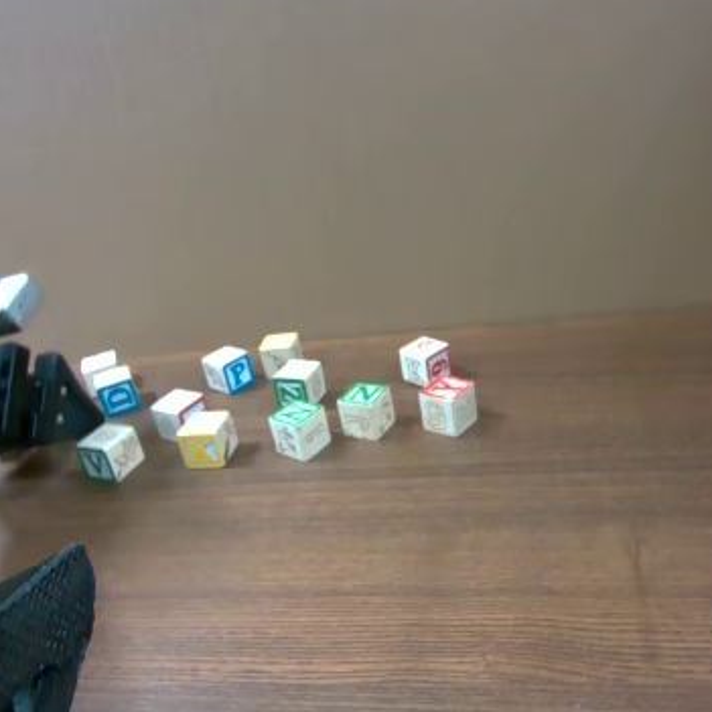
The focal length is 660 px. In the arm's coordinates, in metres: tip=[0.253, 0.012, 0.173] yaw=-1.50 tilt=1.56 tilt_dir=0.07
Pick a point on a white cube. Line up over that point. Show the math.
White cube: pixel (108, 449)
Spot straight below the gripper: below the picture
Error right in the picture ≈ -0.240 m
Error up in the picture ≈ 0.316 m
Picture right, in the arm's axes = (cos(yaw), sin(yaw)) = (cos(-1.50), sin(-1.50)) = (0.071, -0.997)
Picture up, in the arm's axes = (-sin(yaw), cos(yaw)) = (0.997, 0.071)
Move = error right × picture right + error up × picture up = -0.240 × (0.071, -0.997) + 0.316 × (0.997, 0.071) = (0.298, 0.262) m
Goal = tip + move = (0.253, 0.012) + (0.298, 0.262) = (0.551, 0.274) m
Distance to move = √(0.298² + 0.262²) = 0.397 m
Lined up before the move (within 0.02 m)? 0.397 ≥ 0.02, so no
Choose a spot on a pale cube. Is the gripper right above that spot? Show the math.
Pale cube: pixel (366, 406)
Spot straight below the gripper: below the picture
Error right in the picture ≈ -0.057 m
Error up in the picture ≈ 0.334 m
Picture right, in the arm's axes = (cos(yaw), sin(yaw)) = (cos(-1.50), sin(-1.50)) = (0.071, -0.997)
Picture up, in the arm's axes = (-sin(yaw), cos(yaw)) = (0.997, 0.071)
Move = error right × picture right + error up × picture up = -0.057 × (0.071, -0.997) + 0.334 × (0.997, 0.071) = (0.329, 0.081) m
Goal = tip + move = (0.253, 0.012) + (0.329, 0.081) = (0.582, 0.093) m
Distance to move = √(0.329² + 0.081²) = 0.339 m
Lined up (within 0.02 m)? 0.339 ≥ 0.02, so no
